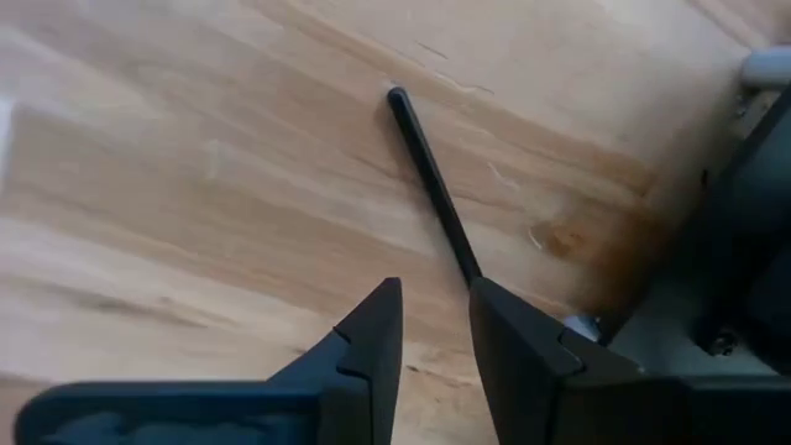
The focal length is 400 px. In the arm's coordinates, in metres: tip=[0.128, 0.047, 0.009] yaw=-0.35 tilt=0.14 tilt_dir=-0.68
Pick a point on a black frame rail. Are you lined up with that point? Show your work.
Black frame rail: pixel (754, 186)
Where the gripper would land: (425, 247)
Offset right in the picture ~ 0.095 m
Offset up in the picture ~ 0.024 m
Picture right, in the arm's axes = (cos(yaw), sin(yaw)) = (cos(-0.35), sin(-0.35)) = (0.939, -0.343)
Picture up, in the arm's axes = (-sin(yaw), cos(yaw)) = (0.343, 0.939)
Move = offset right * picture right + offset up * picture up = 0.095 * (0.939, -0.343) + 0.024 * (0.343, 0.939) = (0.097, -0.010) m
Goal = tip + move = (0.128, 0.047) + (0.097, -0.010) = (0.225, 0.037) m
Length of the move = sqrt(0.097**2 + (-0.010)**2) = 0.098 m
Lined up (within 0.02 m)? 0.098 >= 0.02, so no
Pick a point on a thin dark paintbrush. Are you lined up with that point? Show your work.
Thin dark paintbrush: pixel (431, 186)
Where the gripper would land: (425, 247)
Offset right in the picture ~ 0.002 m
Offset up in the picture ~ 0.022 m
Picture right, in the arm's axes = (cos(yaw), sin(yaw)) = (cos(-0.35), sin(-0.35)) = (0.939, -0.343)
Picture up, in the arm's axes = (-sin(yaw), cos(yaw)) = (0.343, 0.939)
Move = offset right * picture right + offset up * picture up = 0.002 * (0.939, -0.343) + 0.022 * (0.343, 0.939) = (0.009, 0.020) m
Goal = tip + move = (0.128, 0.047) + (0.009, 0.020) = (0.137, 0.067) m
Length of the move = sqrt(0.009**2 + 0.020**2) = 0.022 m
Lined up (within 0.02 m)? 0.022 >= 0.02, so no
